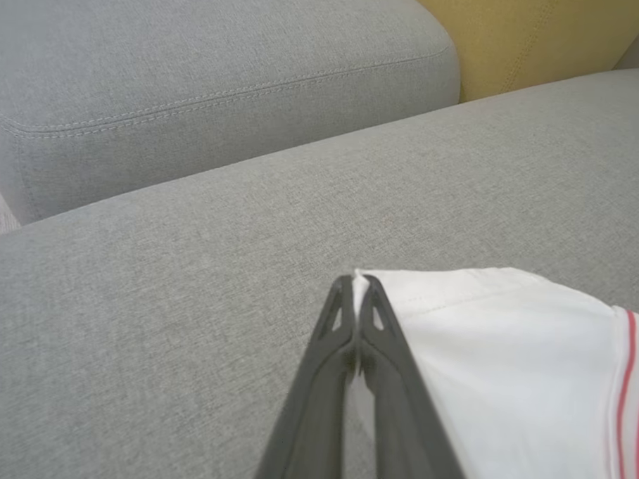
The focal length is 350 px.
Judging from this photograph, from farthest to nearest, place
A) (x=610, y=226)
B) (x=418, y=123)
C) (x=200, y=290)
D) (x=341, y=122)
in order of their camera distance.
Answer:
(x=341, y=122) > (x=418, y=123) > (x=610, y=226) > (x=200, y=290)

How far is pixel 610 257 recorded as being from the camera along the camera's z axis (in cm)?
19.5

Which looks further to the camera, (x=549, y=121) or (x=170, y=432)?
(x=549, y=121)

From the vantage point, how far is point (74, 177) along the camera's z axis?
31.6cm

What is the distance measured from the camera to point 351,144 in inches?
10.84

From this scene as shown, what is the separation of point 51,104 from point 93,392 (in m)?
0.271

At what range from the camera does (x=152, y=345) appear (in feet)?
0.524

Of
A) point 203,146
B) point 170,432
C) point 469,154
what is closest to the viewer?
point 170,432

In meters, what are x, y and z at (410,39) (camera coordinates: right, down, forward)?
(0.114, -0.250, 0.428)

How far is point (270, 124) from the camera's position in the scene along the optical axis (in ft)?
1.209

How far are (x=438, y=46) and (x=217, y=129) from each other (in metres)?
0.312

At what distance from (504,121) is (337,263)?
0.225m

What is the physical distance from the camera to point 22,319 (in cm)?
17.0

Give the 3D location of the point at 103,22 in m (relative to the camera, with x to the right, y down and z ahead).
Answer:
(-0.205, -0.207, 0.350)

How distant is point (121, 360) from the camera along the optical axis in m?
0.156

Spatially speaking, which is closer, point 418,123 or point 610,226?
point 610,226

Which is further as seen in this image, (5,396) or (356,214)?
(356,214)

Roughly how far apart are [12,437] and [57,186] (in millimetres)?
243

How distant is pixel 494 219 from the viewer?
0.694 ft

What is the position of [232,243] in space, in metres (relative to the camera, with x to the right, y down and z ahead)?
(-0.048, 0.003, 0.198)

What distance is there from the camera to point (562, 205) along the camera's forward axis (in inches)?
8.76

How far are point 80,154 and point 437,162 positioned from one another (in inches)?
11.64

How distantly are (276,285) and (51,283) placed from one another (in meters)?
0.113
